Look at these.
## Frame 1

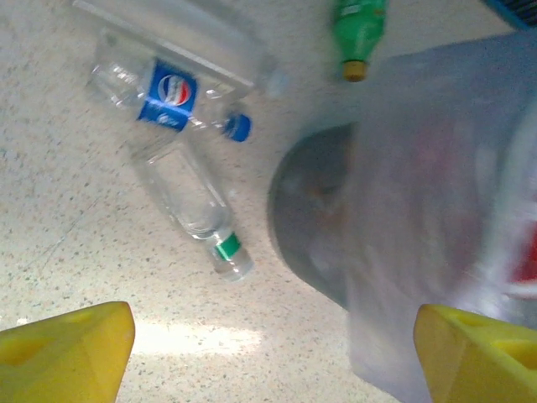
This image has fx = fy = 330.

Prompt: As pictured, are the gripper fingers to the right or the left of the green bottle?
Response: left

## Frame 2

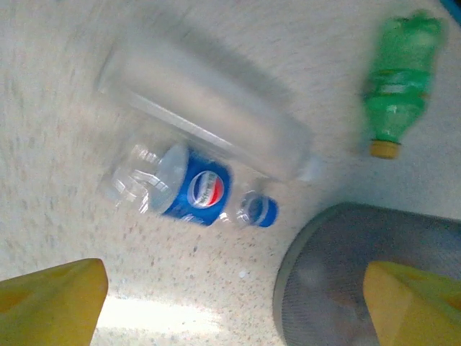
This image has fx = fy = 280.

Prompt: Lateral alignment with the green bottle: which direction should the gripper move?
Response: right

